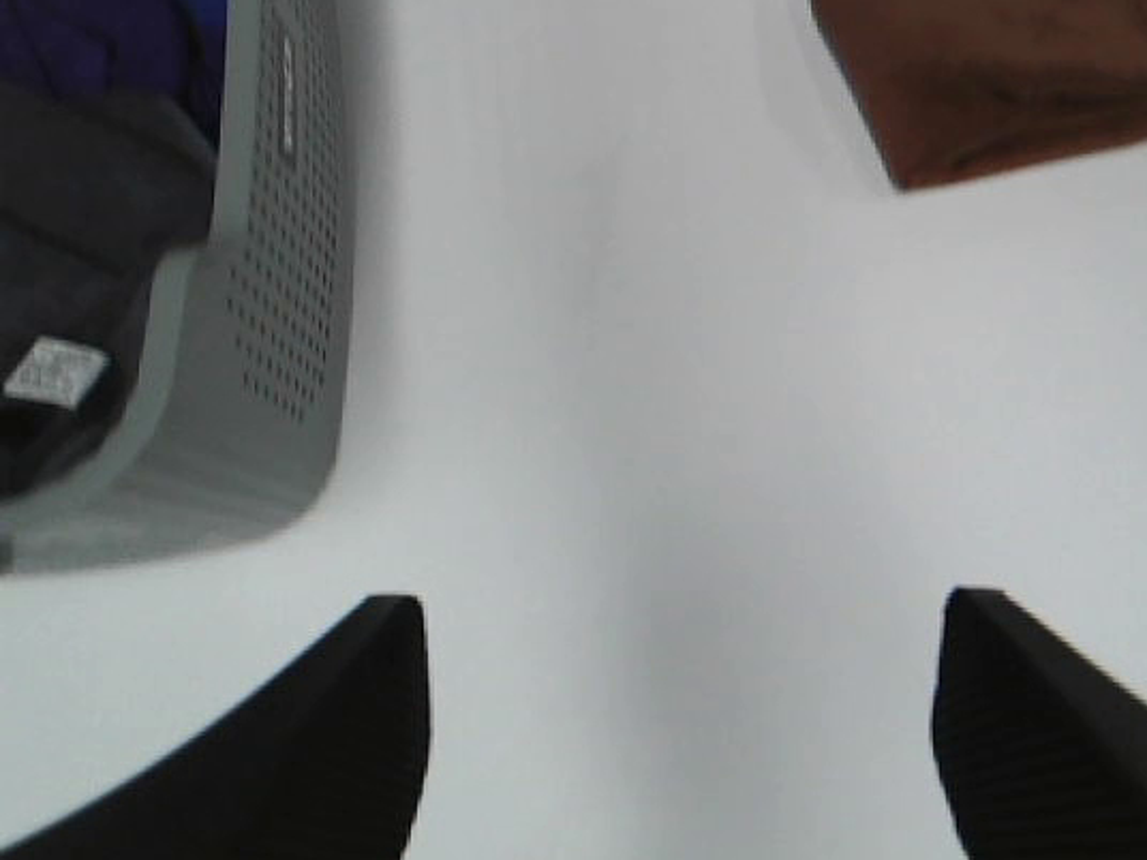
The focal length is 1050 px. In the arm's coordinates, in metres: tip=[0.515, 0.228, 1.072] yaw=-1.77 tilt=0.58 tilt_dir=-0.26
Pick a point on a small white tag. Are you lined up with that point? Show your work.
Small white tag: at (58, 371)
Spot straight below the gripper: (630, 629)
Offset right in the picture: about -0.239 m
Offset up in the picture: about 0.104 m
Picture right, in the arm's axes = (cos(yaw), sin(yaw)) = (cos(-1.77), sin(-1.77)) = (-0.198, -0.980)
Picture up, in the arm's axes = (-sin(yaw), cos(yaw)) = (0.980, -0.198)
Move = offset right * picture right + offset up * picture up = -0.239 * (-0.198, -0.980) + 0.104 * (0.980, -0.198) = (0.149, 0.214) m
Target = tip + move = (0.515, 0.228) + (0.149, 0.214) = (0.664, 0.442) m
Distance to move = sqrt(0.149^2 + 0.214^2) = 0.261 m
Lined up (within 0.02 m)? 0.261 >= 0.02, so no
